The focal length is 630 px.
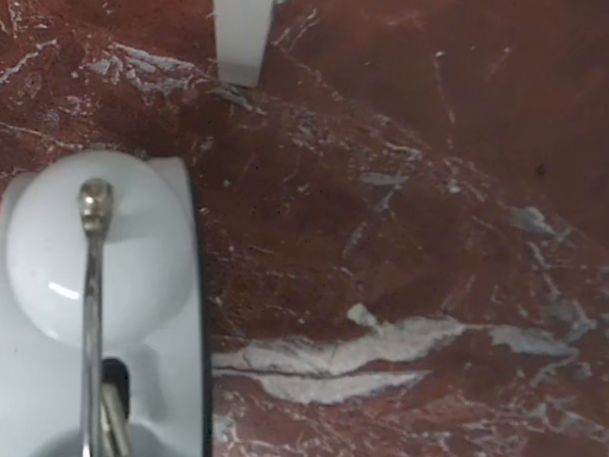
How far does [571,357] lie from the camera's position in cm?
22.2

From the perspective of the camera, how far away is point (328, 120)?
0.699 feet

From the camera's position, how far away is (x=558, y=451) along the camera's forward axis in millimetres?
222

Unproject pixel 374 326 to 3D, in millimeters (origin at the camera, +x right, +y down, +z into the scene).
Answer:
(17, 27, 216)

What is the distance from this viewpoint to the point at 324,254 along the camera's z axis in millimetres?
214

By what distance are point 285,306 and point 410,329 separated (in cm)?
3.6

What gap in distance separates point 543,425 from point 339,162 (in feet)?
0.286

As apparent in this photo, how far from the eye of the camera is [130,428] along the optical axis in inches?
4.69

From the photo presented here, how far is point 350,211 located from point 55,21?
114 mm

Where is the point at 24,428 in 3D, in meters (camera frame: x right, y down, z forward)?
(-0.051, 0.035, 0.114)

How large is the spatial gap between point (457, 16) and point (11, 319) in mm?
163

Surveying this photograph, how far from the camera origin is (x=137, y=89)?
0.206m

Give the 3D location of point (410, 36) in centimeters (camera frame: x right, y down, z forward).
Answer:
(3.1, -5.7, 21.5)

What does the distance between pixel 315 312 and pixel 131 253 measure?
11.0 cm

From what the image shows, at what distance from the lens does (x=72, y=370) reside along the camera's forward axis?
0.375 feet

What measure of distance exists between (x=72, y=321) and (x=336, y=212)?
117mm

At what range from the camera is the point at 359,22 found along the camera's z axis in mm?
213

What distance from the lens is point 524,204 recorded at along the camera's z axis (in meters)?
0.220
